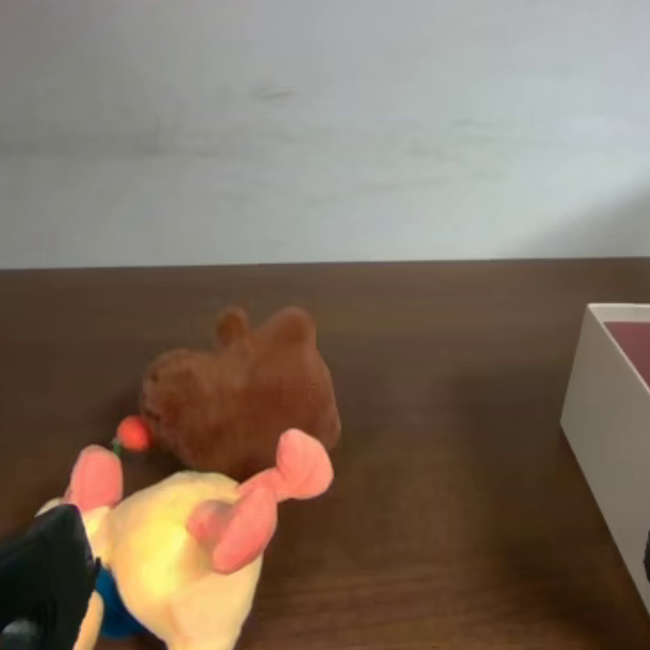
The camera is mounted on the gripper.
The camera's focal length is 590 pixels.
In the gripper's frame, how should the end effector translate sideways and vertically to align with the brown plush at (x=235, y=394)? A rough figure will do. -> Left by 8 centimeters, then down by 10 centimeters
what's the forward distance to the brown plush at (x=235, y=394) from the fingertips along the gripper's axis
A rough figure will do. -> Around 20 centimeters
